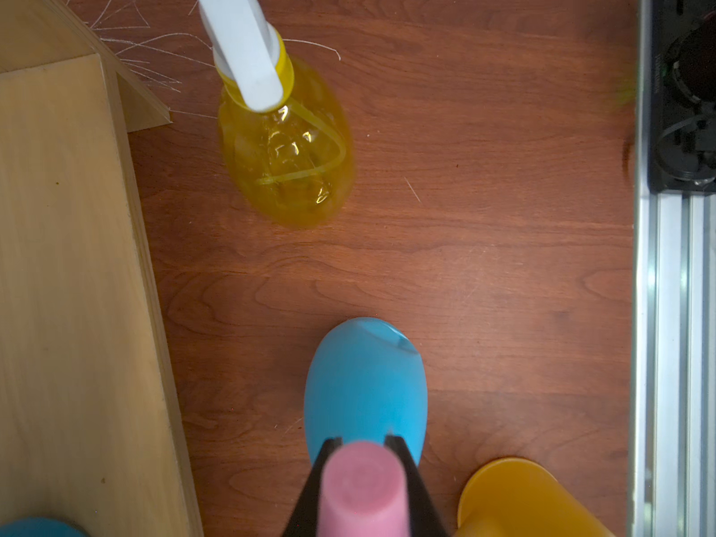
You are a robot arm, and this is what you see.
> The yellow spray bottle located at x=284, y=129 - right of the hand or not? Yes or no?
No
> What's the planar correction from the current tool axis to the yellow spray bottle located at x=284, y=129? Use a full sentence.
To center the yellow spray bottle located at x=284, y=129 on the tool axis, the gripper moves 1.7 in to the left and 3.2 in up.
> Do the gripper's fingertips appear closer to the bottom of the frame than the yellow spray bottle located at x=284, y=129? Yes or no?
Yes.
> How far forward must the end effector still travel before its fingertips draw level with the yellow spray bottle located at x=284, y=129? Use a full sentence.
The along-axis distance from the fingertips to the yellow spray bottle located at x=284, y=129 works out to 4.6 in.
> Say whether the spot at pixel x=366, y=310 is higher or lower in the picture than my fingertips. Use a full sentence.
In the picture, the spot at pixel x=366, y=310 appears higher than the fingertips.
